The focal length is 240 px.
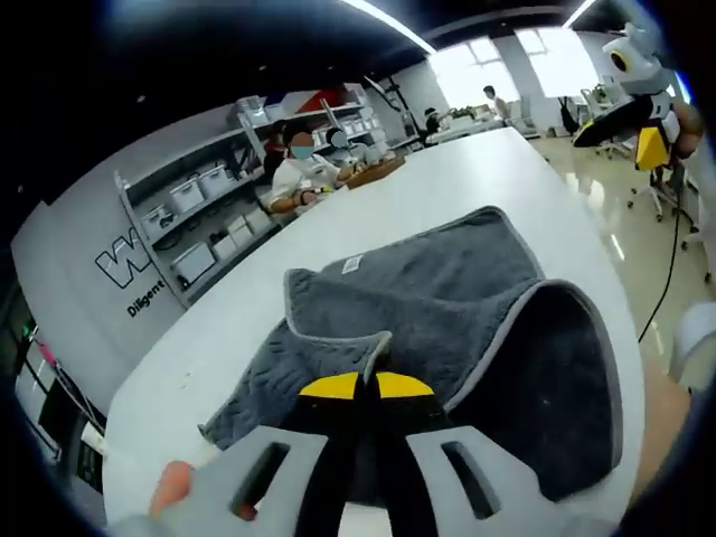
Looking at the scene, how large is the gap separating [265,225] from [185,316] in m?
1.90

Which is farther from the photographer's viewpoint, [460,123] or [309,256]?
[460,123]

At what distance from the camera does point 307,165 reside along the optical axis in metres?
1.52

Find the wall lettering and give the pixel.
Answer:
(134, 269)

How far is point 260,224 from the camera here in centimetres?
246.4

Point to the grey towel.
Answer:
[448, 297]

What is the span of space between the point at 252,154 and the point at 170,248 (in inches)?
64.30

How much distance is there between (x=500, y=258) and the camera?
23.0 cm

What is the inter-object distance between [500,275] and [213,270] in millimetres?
2306

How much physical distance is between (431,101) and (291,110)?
3360 mm

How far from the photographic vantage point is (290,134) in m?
1.44

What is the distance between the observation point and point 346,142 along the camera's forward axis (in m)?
2.36

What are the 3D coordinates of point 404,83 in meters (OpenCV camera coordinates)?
(1.047, -4.603, 4.530)

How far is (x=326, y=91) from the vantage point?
12.824 feet

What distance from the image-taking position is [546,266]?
19.2 cm

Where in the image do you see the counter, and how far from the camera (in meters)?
[448,189], 0.530 meters

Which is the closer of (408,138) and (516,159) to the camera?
(516,159)

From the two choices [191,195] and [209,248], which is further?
[209,248]

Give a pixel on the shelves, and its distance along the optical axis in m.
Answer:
(207, 213), 2.269 m

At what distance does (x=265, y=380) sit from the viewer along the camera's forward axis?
0.22 metres

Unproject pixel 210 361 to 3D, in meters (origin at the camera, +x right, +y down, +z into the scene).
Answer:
(-0.275, 0.170, 0.342)
